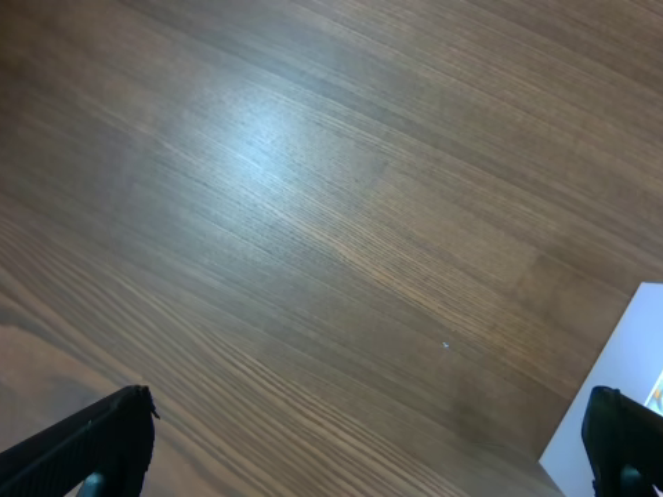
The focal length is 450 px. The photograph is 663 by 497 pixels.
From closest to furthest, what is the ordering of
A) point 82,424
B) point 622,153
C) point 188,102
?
1. point 82,424
2. point 622,153
3. point 188,102

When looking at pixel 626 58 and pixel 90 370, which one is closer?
pixel 626 58

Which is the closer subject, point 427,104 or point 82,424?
point 82,424

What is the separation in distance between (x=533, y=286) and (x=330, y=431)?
0.761ft

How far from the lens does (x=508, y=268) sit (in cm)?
40.3

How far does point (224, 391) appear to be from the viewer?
1.425 ft

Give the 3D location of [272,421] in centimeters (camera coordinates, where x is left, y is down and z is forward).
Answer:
(5.4, 16.3, 42.7)

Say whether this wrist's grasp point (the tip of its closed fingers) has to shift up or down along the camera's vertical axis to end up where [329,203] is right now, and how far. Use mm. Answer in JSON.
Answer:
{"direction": "up", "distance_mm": 76}

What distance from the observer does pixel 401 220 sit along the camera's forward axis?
0.419m

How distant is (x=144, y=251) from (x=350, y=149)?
8.75 inches

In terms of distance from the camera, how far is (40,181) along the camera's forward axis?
1.538 feet

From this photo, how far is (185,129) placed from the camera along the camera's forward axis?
451 mm

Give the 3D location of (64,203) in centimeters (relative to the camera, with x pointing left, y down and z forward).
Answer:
(26.2, -4.4, 46.5)

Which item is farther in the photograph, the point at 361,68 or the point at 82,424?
the point at 361,68

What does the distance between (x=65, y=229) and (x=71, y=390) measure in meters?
0.156

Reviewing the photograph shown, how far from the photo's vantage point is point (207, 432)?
435 millimetres

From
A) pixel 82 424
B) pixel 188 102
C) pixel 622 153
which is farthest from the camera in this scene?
pixel 188 102

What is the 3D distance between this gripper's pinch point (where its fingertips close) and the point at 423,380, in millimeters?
336

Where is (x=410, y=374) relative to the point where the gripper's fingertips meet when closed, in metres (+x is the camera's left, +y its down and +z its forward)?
(-0.066, 0.083, 0.316)

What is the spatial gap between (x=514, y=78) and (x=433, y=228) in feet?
0.536

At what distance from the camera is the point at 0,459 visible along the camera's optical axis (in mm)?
67

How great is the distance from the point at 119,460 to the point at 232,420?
37.0 centimetres

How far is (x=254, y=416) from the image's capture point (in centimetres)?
42.9

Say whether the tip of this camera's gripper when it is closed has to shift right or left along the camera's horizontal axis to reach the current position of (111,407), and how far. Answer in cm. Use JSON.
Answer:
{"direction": "left", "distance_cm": 4.7}

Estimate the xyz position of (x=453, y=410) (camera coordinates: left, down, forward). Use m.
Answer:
(-0.113, 0.150, 0.404)

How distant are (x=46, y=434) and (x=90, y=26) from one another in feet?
1.668

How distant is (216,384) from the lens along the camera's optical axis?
17.15 inches
